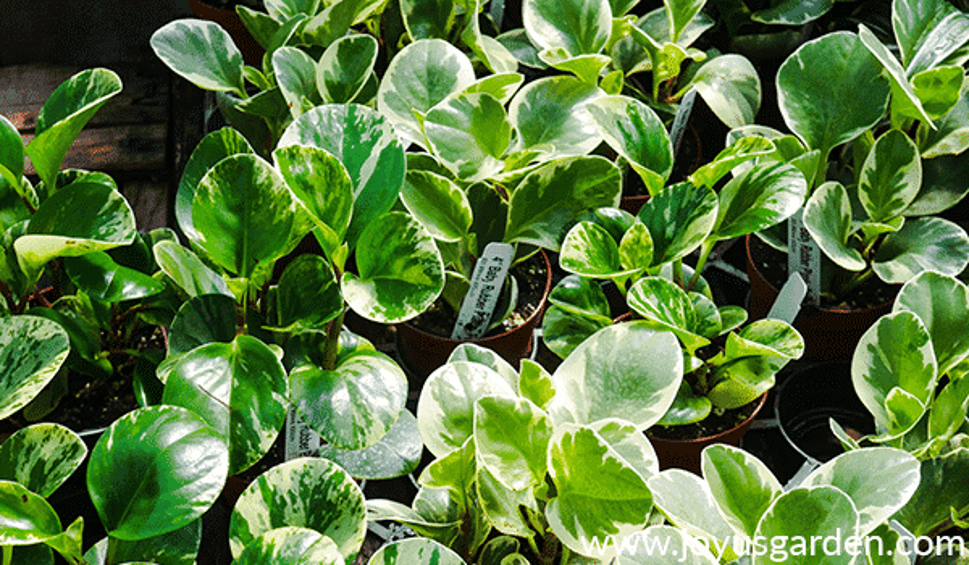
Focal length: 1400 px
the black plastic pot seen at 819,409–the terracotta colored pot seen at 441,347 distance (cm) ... 28.9
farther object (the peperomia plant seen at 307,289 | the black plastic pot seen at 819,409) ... black plastic pot
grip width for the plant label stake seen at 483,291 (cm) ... 1.9
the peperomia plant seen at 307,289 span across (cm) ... 21.6
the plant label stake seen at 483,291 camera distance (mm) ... 949
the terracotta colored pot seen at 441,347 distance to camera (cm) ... 97.4
